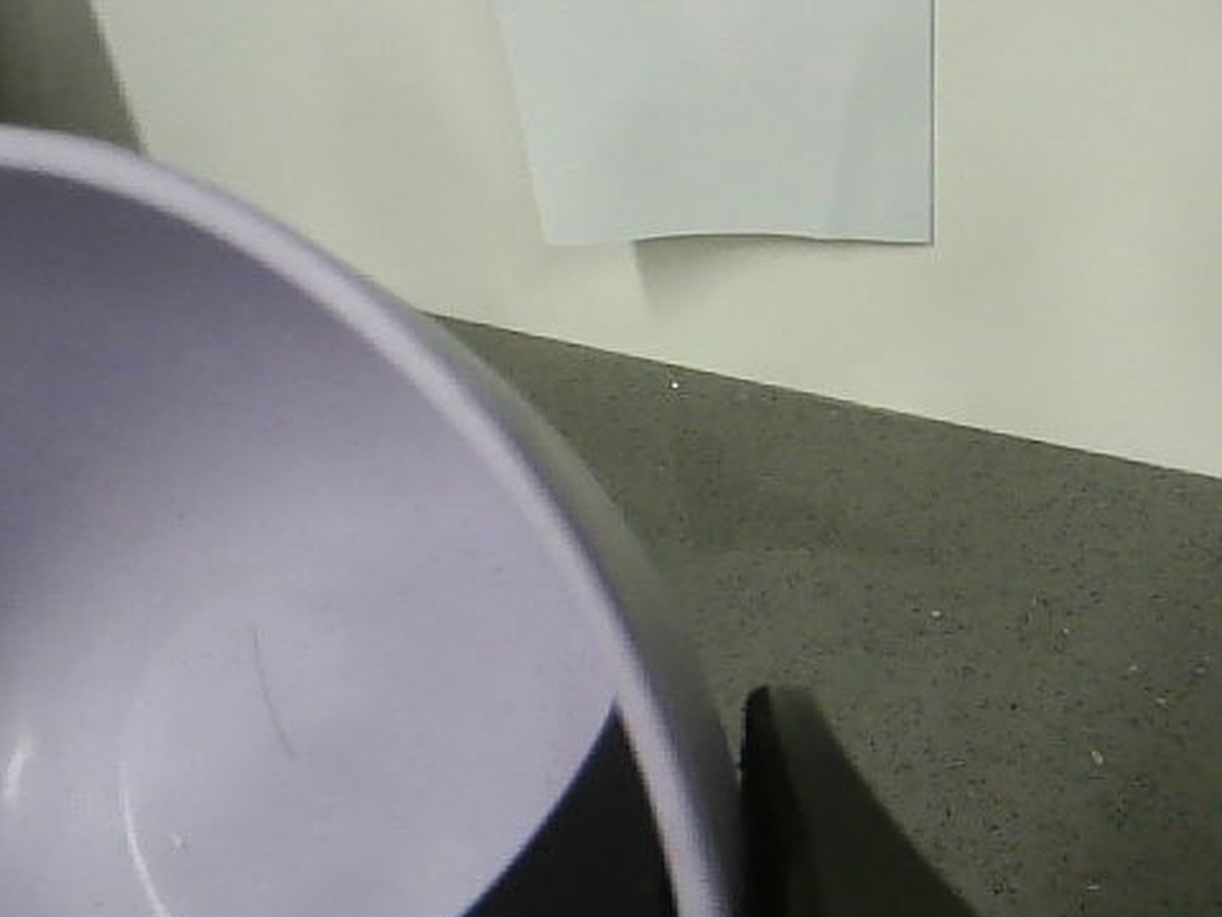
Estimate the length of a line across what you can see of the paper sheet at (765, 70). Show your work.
Actual size ≈ 20.5 cm
Edges: (512, 70), (930, 70)
Size in the image = 930 − 512 = 418 px
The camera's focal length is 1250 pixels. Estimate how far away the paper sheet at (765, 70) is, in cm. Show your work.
Distance = focal length × actual size ÷ size in the image = 1250 × 20.5 ÷ 418 = 61.3 cm
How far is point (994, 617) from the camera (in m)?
0.592
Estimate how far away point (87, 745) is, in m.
0.155
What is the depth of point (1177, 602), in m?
0.584
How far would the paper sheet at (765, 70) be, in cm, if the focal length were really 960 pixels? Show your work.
Distance = focal length × actual size ÷ size in the image = 960 × 20.5 ÷ 418 = 47.1 cm
